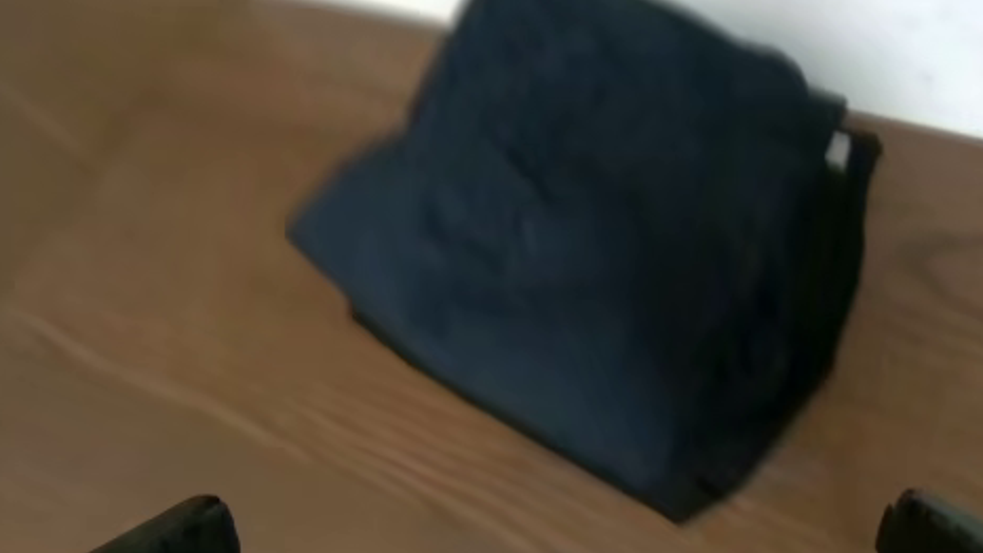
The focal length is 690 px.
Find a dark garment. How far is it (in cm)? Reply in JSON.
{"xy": [585, 243], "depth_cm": 38.9}
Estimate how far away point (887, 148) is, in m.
0.466
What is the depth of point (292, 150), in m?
0.530
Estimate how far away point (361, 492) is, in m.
0.412
